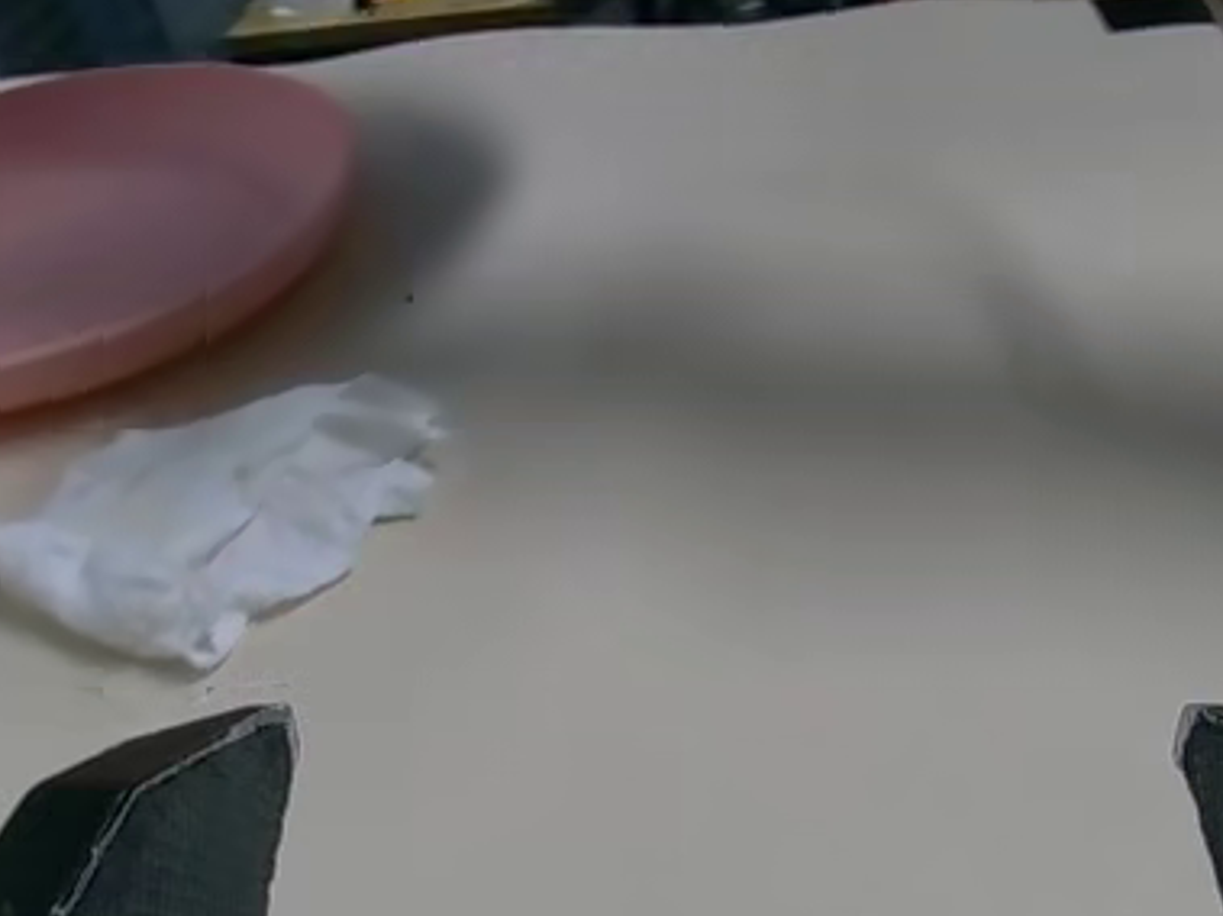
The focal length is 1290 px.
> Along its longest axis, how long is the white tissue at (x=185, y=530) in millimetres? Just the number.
96
